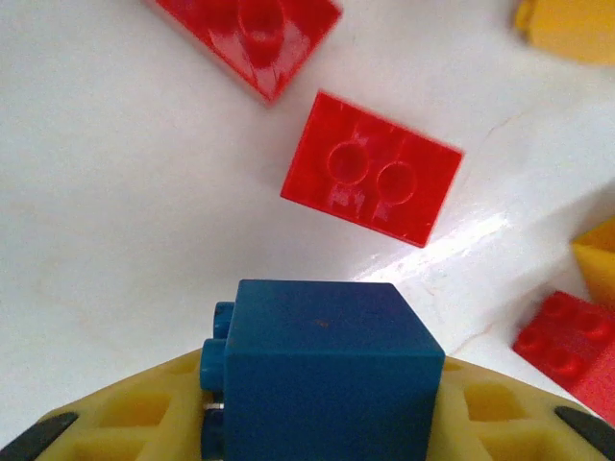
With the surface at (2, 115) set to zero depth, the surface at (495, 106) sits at 2 centimetres.
